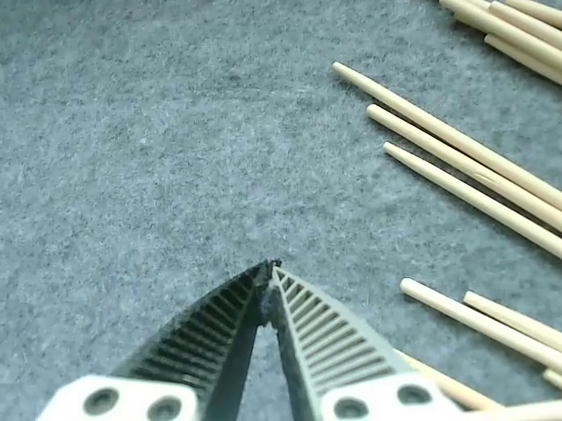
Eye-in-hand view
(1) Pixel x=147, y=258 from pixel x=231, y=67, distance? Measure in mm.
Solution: 107 mm
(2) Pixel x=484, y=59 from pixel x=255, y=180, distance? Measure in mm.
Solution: 110 mm
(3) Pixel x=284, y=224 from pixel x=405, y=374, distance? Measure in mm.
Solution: 97 mm
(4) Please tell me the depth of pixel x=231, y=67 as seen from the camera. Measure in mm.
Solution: 209 mm
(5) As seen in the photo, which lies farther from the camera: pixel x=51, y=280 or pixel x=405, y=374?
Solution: pixel x=51, y=280
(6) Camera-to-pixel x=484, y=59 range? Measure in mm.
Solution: 165 mm
